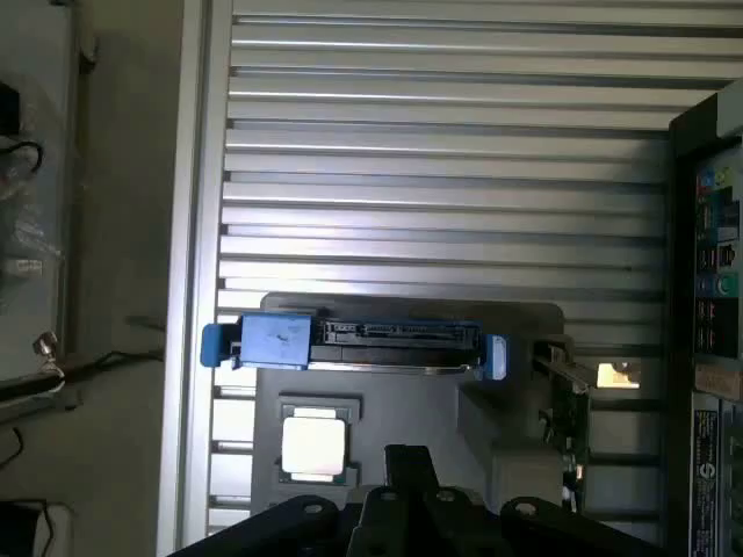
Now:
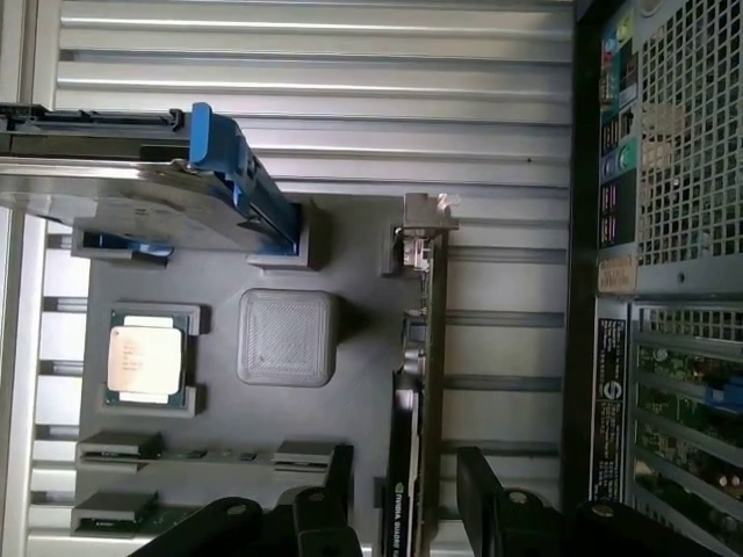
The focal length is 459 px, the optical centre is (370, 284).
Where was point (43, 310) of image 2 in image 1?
[214, 397]
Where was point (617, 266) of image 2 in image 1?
[716, 373]
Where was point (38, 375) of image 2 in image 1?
[211, 453]
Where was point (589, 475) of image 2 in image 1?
[688, 541]
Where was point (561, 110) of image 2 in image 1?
[655, 224]
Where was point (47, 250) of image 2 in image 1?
hidden
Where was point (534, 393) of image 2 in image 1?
[634, 468]
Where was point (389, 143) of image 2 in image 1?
[510, 253]
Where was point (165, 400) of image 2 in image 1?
[330, 480]
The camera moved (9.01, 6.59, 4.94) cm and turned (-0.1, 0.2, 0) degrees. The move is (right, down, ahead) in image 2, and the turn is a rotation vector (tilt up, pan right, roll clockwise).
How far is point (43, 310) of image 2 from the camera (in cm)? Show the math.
Same point in image 1: (214, 397)
Lens distortion: small
Without the rotation = (214, 397) rotated by (0.1, -0.2, 0) degrees = (212, 396)
Parallax in x = 212 - 43 = 169 px
Pixels from centre = 212 - 370 = -158 px
Depth = (focal length * move right - pixels from centre * move ahead) / parallax = (459 * 9.01 - (-158) * 4.94) / 169 = (4135.59 - (-780.52)) / 169 = 4916.11 / 169 = 29.1 cm
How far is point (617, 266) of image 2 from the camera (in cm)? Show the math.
Same point in image 1: (716, 373)
Lens distortion: small
Without the rotation = (716, 373) rotated by (0.1, -0.2, 0) degrees = (713, 372)
Parallax in y = 372 - 266 = 106 px
Pixels from centre = 372 - 284 = 88 px
Depth = (focal length * move down - pixels from centre * move ahead) / parallax = (459 * 6.59 - 88 * 4.94) / 106 = (3024.81 - 434.72) / 106 = 2590.09 / 106 = 24.4 cm
